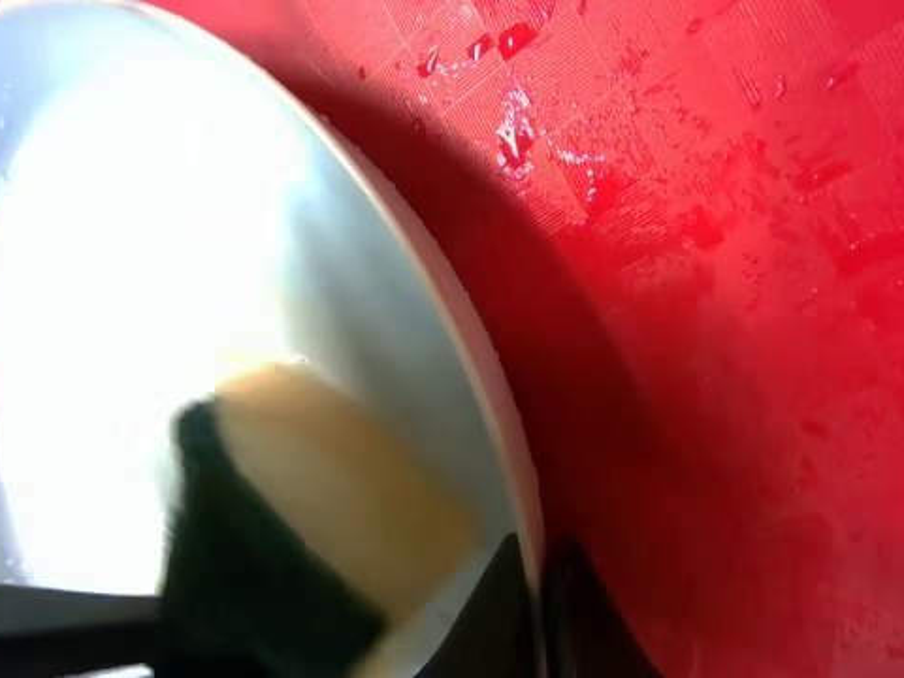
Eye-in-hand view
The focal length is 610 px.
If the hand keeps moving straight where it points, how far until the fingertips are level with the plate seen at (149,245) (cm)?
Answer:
4.6
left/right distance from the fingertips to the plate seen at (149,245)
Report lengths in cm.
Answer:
left by 7.9
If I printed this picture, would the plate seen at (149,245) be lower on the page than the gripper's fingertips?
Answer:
no
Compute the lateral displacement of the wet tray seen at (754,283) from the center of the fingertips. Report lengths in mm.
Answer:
right by 28
